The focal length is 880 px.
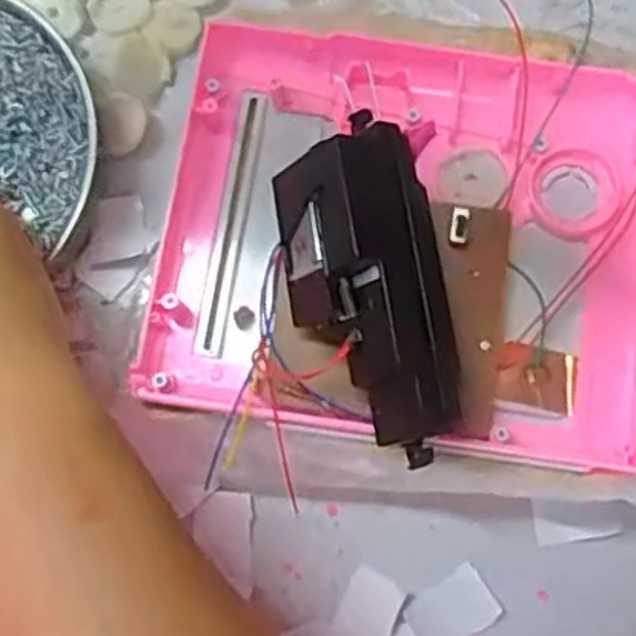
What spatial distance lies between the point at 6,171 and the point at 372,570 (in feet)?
0.647

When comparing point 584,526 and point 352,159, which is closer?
point 352,159

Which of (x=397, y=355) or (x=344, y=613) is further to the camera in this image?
(x=344, y=613)

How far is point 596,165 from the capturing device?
0.969ft

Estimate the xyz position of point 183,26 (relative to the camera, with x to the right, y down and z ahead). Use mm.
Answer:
(-52, -114, 346)

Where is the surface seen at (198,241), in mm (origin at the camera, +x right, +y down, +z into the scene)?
(-40, -26, 303)

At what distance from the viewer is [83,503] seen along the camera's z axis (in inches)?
8.15

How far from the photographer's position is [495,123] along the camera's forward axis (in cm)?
30.2

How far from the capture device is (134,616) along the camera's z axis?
0.194 m

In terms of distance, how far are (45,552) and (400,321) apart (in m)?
0.115

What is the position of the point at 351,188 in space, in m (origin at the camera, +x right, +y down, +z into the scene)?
(0.010, -0.039, 0.263)

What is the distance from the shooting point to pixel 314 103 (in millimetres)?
307

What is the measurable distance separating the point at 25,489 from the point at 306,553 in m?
0.126

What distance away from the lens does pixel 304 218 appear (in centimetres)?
26.9

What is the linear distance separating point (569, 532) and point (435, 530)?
4.7 centimetres

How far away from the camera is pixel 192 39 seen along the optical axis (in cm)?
34.5

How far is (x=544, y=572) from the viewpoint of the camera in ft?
0.994

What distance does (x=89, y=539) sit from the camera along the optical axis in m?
0.202

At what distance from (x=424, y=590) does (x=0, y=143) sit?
223 millimetres
